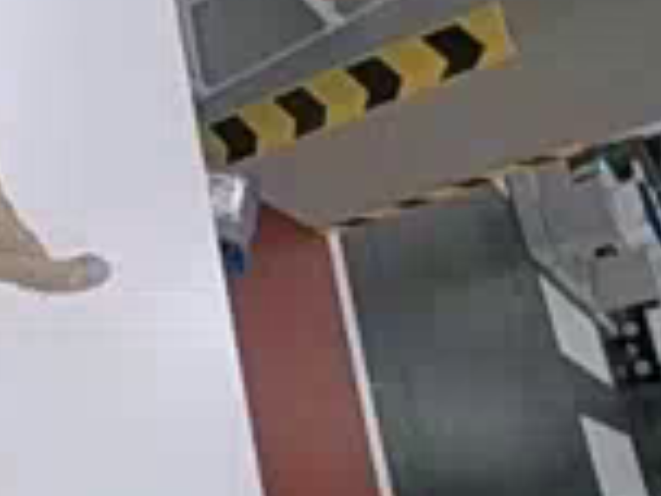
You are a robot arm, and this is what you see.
What's the depth of the surface at (376,241) in this frame, in metres? Answer in JSON.
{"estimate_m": 3.70}
Depth check: which is nearer the camera, the surface at (445,271) or the surface at (606,298)? Answer in JSON.
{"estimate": "surface at (445,271)"}
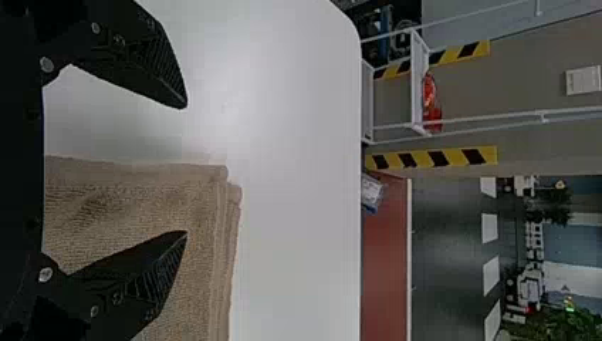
What's the depth of the surface at (419,182) in this frame, in metres? Answer in JSON.
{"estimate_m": 3.10}
Depth check: which is nearer the camera, the surface at (469,294) or the surface at (296,256)? Answer in JSON.
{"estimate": "surface at (296,256)"}
